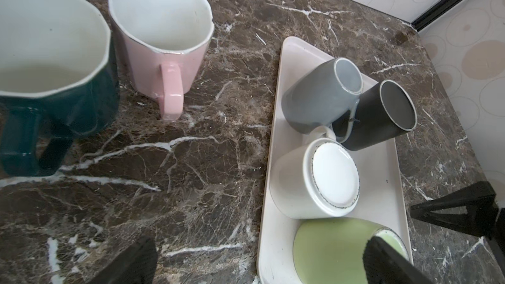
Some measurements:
If a hook dragged the black mug at (382,116) horizontally until it lined up with the picture's centre, would it move right or left?
A) left
B) right
A
One statement says the black mug at (382,116) is right of the image centre; another says it is left. Which should be rejected, the second or the first?
A) the second
B) the first
A
